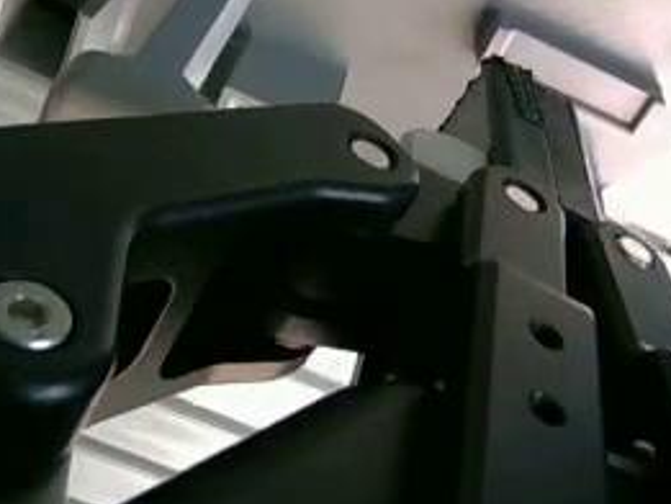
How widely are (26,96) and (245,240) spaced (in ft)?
0.874

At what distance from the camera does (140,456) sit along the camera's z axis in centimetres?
44.7

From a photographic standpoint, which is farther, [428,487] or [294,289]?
[294,289]

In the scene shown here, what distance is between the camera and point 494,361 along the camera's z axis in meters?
0.088

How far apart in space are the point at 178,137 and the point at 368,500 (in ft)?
0.146

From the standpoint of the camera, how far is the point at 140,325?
0.106 m

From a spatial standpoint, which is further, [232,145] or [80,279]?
[232,145]

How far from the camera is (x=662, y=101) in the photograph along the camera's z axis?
0.303m

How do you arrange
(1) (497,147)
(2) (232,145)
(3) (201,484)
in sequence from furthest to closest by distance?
(1) (497,147) > (2) (232,145) > (3) (201,484)

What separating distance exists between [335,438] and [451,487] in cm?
1.1

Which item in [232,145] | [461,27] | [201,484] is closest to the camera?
[201,484]

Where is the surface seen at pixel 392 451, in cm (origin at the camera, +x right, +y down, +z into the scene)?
(0.5, 1.6, 8.5)

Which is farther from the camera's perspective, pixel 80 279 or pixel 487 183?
pixel 487 183

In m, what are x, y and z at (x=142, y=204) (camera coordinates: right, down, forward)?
(-0.017, -0.004, 0.094)

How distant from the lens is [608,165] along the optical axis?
0.328 m

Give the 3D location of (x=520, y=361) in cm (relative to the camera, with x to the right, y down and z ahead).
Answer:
(1.7, 1.0, 9.0)

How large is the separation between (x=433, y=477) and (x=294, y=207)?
0.034m

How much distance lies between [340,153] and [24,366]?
51mm

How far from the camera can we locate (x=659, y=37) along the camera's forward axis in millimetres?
300

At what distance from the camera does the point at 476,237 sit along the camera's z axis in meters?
0.113

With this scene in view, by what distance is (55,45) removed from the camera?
0.991 feet

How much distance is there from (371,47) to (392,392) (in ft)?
0.772

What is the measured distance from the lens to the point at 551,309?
100mm
